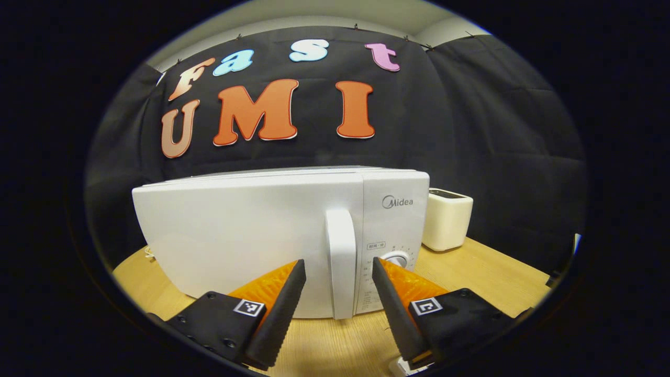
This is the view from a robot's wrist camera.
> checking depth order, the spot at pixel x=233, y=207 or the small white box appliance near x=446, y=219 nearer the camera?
The spot at pixel x=233, y=207 is closer.
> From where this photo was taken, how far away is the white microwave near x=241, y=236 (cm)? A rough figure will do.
Depth: 13 cm.
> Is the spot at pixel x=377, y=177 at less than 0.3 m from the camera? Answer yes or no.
Yes
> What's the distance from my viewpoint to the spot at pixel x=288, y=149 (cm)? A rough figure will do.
Estimated at 60 cm.
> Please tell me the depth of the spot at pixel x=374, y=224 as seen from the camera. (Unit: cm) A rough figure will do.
I'd say 15 cm.
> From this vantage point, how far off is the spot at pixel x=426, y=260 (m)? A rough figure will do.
It's about 0.34 m away.
